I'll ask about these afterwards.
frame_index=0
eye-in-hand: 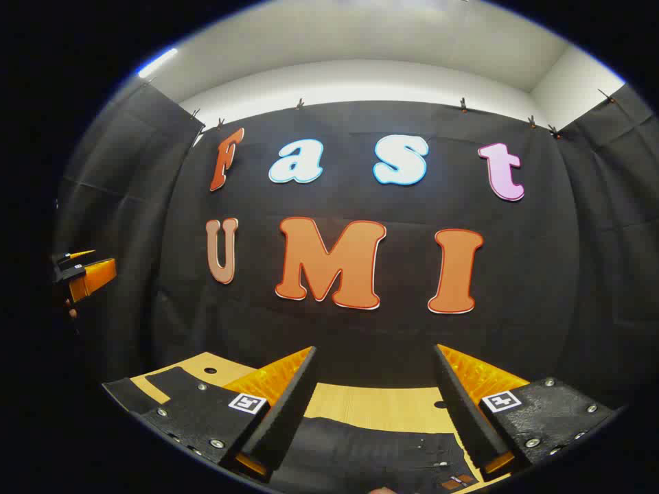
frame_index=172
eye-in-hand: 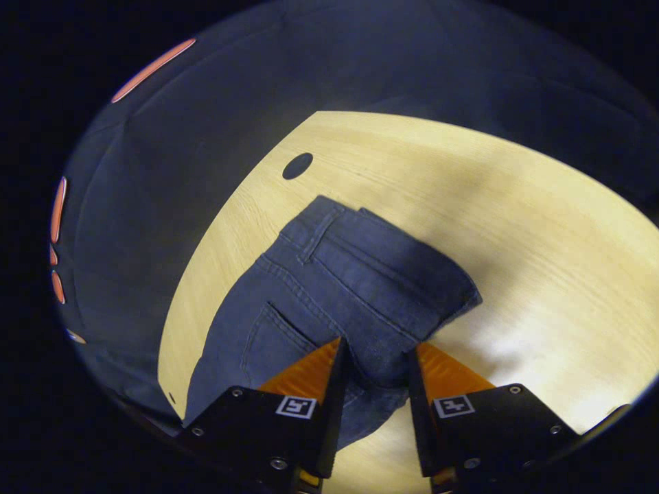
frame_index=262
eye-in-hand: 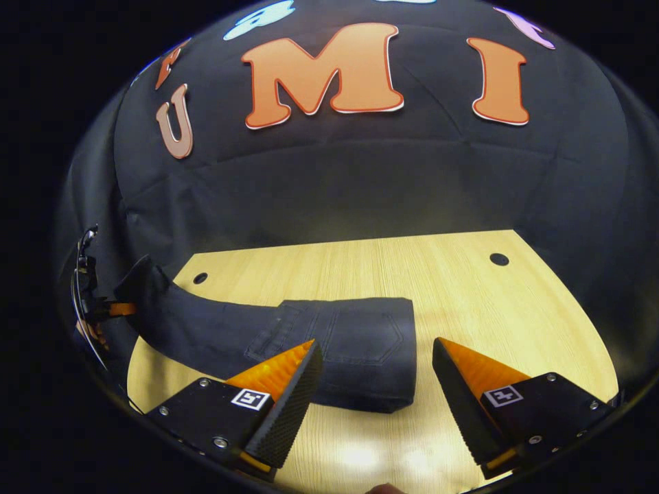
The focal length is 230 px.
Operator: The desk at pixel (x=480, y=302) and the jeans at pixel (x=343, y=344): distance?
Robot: Looks like 11.5 inches.
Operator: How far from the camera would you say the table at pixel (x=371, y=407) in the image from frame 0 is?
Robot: About 20.7 inches from the camera.
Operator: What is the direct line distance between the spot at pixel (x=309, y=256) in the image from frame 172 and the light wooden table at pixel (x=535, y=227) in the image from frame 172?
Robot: approx 7.4 inches
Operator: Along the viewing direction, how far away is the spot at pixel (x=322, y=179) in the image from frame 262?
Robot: I'd say 20.3 inches.
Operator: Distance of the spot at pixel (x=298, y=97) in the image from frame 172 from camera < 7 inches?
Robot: no
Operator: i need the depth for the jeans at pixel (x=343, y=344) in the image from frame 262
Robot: 12.3 inches or so.
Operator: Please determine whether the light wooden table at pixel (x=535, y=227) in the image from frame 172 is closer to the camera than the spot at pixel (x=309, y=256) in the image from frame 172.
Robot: yes
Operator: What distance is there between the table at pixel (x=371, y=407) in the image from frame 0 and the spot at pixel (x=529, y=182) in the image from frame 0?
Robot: Roughly 43.6 inches in a straight line.
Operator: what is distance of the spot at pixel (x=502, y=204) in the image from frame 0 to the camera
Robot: Its depth is about 22.5 inches.
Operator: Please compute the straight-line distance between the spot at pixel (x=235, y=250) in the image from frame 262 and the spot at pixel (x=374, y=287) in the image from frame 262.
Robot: approx 20.6 inches
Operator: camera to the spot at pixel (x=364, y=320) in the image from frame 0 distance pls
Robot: Somewhere near 25.8 inches.
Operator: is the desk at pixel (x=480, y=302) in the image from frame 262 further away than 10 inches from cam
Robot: yes
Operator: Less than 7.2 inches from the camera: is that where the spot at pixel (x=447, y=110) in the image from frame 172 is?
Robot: no
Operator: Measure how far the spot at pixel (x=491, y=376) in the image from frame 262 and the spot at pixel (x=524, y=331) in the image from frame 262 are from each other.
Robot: Around 13.9 inches.
